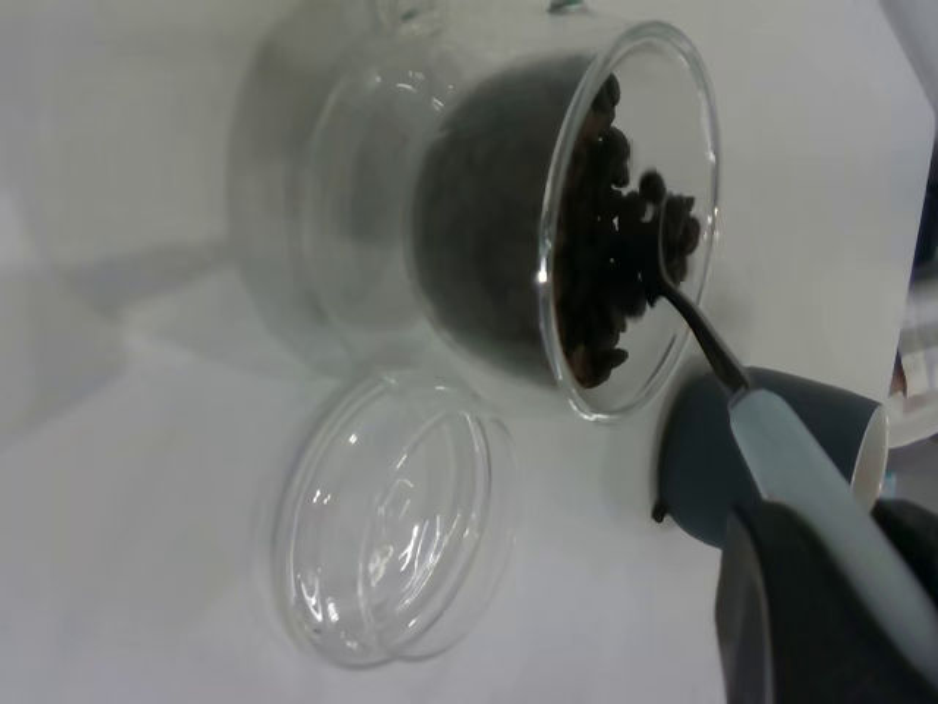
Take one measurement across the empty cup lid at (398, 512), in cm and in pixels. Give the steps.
True size ≈ 9.4 cm
Edge pixels: (347, 668), (442, 381)
Size in the image = √((442 - 347)² + (668 - 381)²) = 302 px
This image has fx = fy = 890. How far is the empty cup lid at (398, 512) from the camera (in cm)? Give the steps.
Depth = focal length · true size / size in the image = 890 · 9.4 / 302 = 27.7 cm
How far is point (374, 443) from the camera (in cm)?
27.0
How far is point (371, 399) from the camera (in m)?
0.267
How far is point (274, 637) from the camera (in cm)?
24.9
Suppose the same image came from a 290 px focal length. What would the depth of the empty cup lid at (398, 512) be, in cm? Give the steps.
Depth = focal length · true size / size in the image = 290 · 9.4 / 302 = 9.0 cm
